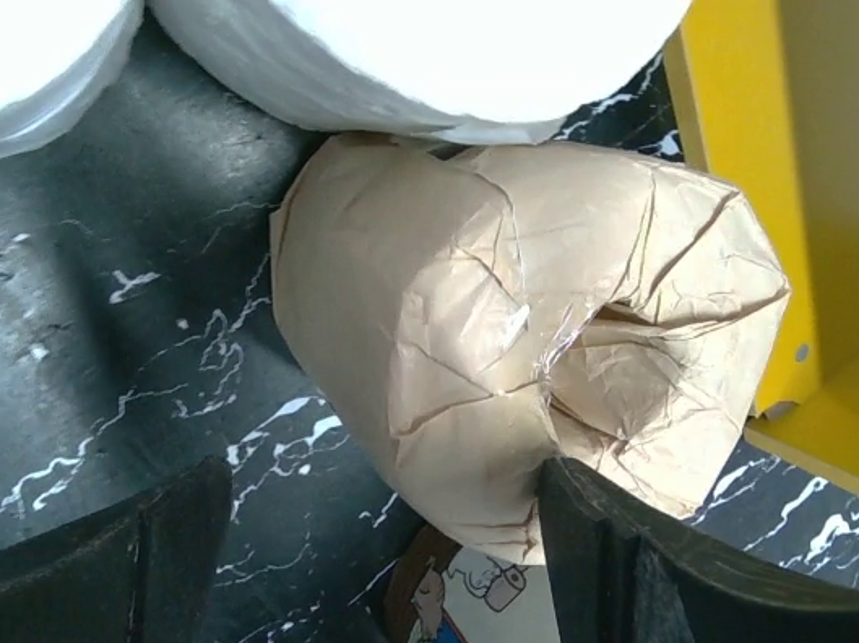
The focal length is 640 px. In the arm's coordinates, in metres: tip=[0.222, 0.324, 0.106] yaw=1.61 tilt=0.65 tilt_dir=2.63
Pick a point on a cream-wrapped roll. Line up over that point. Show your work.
Cream-wrapped roll: pixel (499, 307)
Where the gripper would land: (383, 467)
Offset right in the image: about 0.019 m
Offset up in the image: about 0.039 m
Image right, in the arm's axes = (cos(yaw), sin(yaw)) = (cos(1.61), sin(1.61)) = (-0.039, 0.999)
Image up, in the arm's axes = (-sin(yaw), cos(yaw)) = (-0.999, -0.039)
Move = offset right * image right + offset up * image up = 0.019 * (-0.039, 0.999) + 0.039 * (-0.999, -0.039) = (-0.040, 0.017) m
Goal = tip + move = (0.222, 0.324) + (-0.040, 0.017) = (0.182, 0.341) m
Length of the move = sqrt((-0.040)^2 + 0.017^2) = 0.043 m
Lined up before moving (within 0.02 m)? 0.043 >= 0.02, so no
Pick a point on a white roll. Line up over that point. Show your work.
White roll: pixel (461, 72)
Where the gripper would land: (383, 467)
Offset right in the image: about 0.010 m
Offset up in the image: about 0.082 m
Image right, in the arm's axes = (cos(yaw), sin(yaw)) = (cos(1.61), sin(1.61)) = (-0.039, 0.999)
Image up, in the arm's axes = (-sin(yaw), cos(yaw)) = (-0.999, -0.039)
Move = offset right * image right + offset up * image up = 0.010 * (-0.039, 0.999) + 0.082 * (-0.999, -0.039) = (-0.082, 0.007) m
Goal = tip + move = (0.222, 0.324) + (-0.082, 0.007) = (0.140, 0.331) m
Length of the move = sqrt((-0.082)^2 + 0.007^2) = 0.082 m
Lined up before moving (within 0.02 m)? 0.082 >= 0.02, so no
